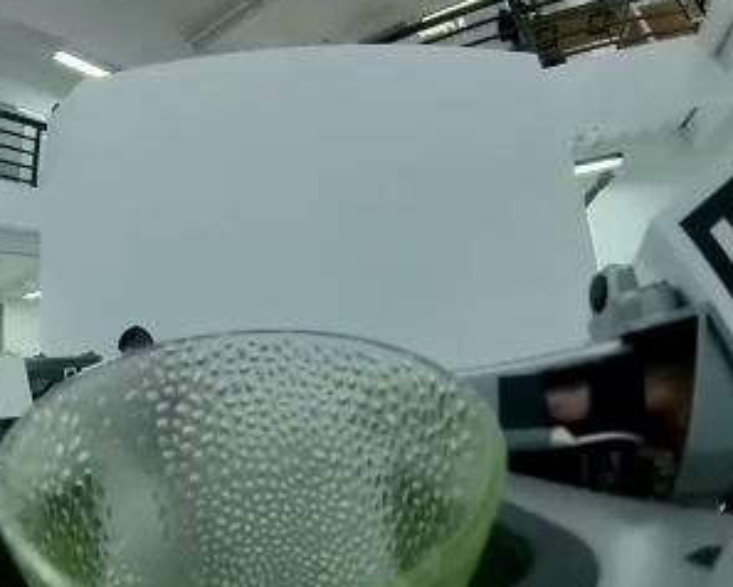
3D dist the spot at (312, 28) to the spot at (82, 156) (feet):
15.6
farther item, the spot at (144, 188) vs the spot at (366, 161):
spot at (144, 188)
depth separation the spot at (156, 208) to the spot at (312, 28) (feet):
11.3
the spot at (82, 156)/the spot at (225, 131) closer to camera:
spot at (225, 131)
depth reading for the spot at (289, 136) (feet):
5.5
